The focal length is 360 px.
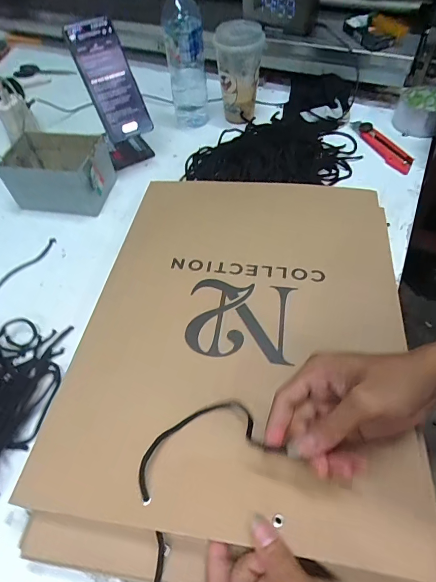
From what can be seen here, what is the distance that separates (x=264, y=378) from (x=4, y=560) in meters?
0.282

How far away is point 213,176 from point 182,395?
38.3 centimetres

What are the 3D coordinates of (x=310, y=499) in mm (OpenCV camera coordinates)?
(72, 162, 282)

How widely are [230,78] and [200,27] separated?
88 mm

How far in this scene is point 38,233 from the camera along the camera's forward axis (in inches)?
21.87

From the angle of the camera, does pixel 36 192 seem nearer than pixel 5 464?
No

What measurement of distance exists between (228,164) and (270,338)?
343 millimetres

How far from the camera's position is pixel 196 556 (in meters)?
0.287

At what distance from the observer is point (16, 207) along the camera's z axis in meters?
0.587

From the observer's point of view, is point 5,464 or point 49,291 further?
point 49,291

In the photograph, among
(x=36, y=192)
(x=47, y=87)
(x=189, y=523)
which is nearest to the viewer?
(x=189, y=523)

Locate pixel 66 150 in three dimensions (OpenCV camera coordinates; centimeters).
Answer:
(-24.7, -23.0, 59.1)

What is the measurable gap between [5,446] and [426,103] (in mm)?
840

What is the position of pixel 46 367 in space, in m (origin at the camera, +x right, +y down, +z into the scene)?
(-0.200, 0.089, 0.423)

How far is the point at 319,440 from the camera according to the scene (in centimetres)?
26.5

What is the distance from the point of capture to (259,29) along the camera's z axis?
66.7cm

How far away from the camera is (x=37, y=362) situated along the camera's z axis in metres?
0.428

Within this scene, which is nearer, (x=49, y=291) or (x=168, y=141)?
(x=49, y=291)

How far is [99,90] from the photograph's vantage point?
1.824 ft

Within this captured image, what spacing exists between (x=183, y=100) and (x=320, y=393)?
0.617m

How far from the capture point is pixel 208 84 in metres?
0.684

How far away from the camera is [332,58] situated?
68.9 centimetres

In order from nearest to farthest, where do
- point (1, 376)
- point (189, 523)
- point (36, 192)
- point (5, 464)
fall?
point (189, 523)
point (5, 464)
point (1, 376)
point (36, 192)
